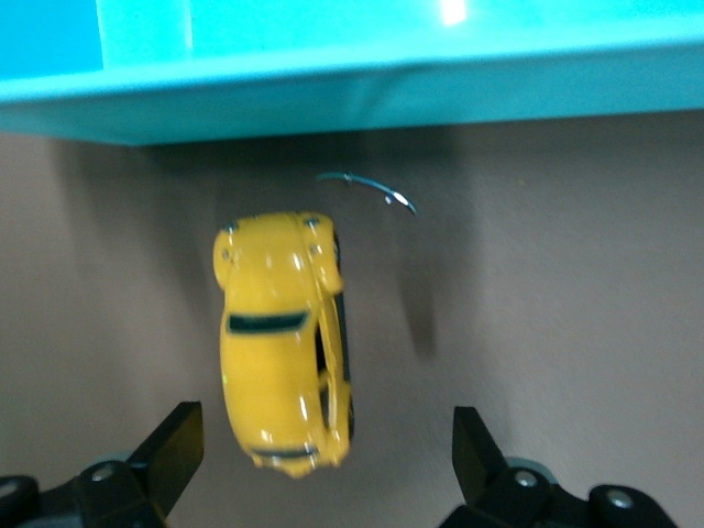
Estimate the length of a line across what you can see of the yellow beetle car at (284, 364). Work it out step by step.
Physical span ≈ 9.8 cm
Edges: (272, 214), (294, 477)
Apparent span = √((294 − 272)² + (477 − 214)²) = 264 px
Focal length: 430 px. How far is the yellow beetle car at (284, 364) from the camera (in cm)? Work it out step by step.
Depth = focal length × physical span ÷ apparent span = 430 × 9.8 ÷ 264 = 16.0 cm
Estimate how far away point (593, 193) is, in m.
0.17
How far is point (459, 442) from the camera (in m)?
0.14
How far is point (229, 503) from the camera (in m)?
0.20
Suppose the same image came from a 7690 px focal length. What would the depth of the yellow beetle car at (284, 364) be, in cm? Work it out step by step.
Depth = focal length × physical span ÷ apparent span = 7690 × 9.8 ÷ 264 = 285.5 cm
